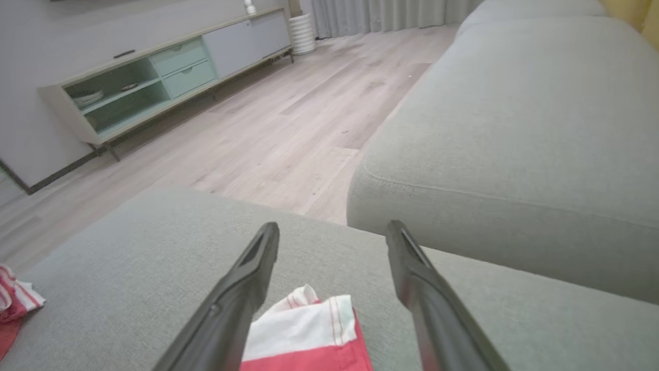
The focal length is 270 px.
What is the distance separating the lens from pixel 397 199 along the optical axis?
1.422 feet

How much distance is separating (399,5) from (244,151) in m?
2.773

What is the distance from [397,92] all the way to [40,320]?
5.669ft

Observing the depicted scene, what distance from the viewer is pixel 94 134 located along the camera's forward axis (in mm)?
1567

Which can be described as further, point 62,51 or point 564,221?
point 62,51

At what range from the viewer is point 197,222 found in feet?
1.245

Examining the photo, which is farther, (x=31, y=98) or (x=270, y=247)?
(x=31, y=98)

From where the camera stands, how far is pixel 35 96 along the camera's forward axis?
1.560m

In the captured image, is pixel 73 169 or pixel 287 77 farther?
pixel 287 77

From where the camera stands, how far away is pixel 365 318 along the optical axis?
0.210 m

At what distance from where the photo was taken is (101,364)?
0.216m

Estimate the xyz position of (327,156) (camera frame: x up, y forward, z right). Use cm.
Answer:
(13.0, 121.4, -0.9)

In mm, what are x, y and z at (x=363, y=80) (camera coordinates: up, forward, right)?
(750, 1982, 242)

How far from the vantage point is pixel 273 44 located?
8.592ft

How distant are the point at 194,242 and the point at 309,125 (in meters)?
1.257

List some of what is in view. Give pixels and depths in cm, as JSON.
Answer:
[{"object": "low cabinet", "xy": [160, 73], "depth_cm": 182.1}]

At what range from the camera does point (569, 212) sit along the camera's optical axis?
12.52 inches

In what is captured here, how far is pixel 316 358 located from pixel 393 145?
0.388 meters
